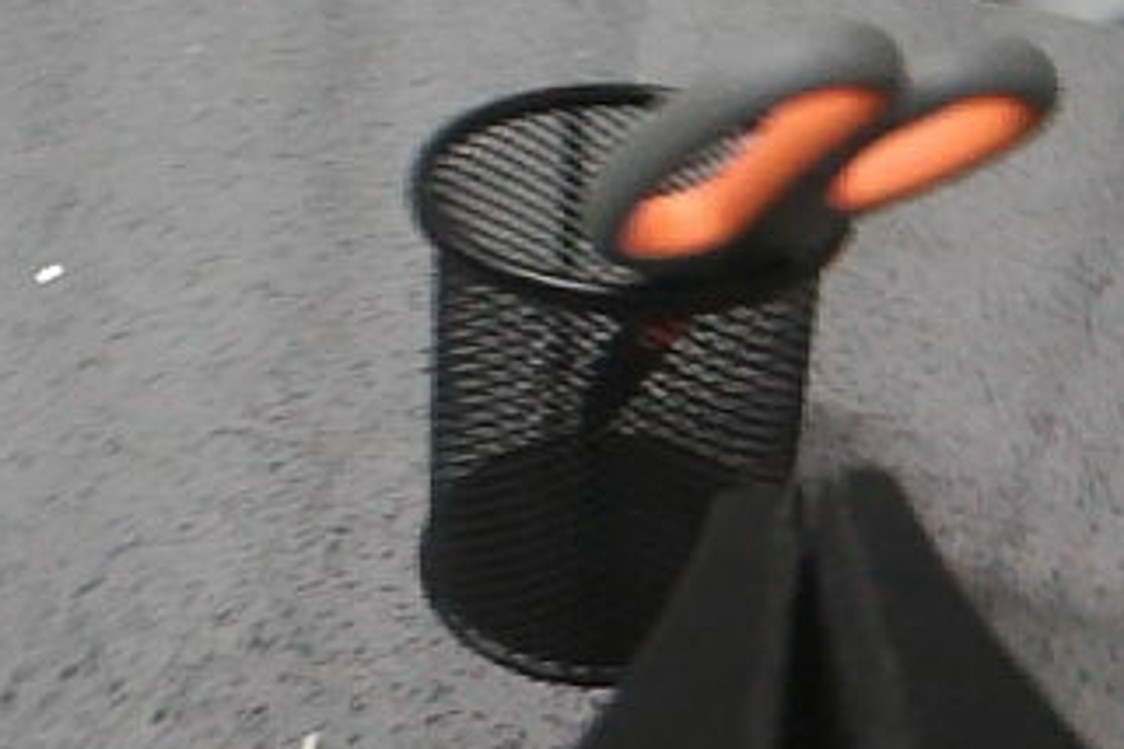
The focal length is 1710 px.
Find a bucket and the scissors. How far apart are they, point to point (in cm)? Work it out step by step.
Bucket: at (618, 379), depth ≈ 31.9 cm
Scissors: at (810, 152), depth ≈ 27.5 cm
Offset across the image ≈ 5.6 cm
Depth offset = 31.9 - 27.5 = 4.4 cm
Total distance = sqrt(offset across the image^2 + depth offset^2) = sqrt(5.6^2 + 4.4^2) = 7.1 cm
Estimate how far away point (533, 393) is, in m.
0.323
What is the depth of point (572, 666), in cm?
35.3
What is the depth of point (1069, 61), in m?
0.670
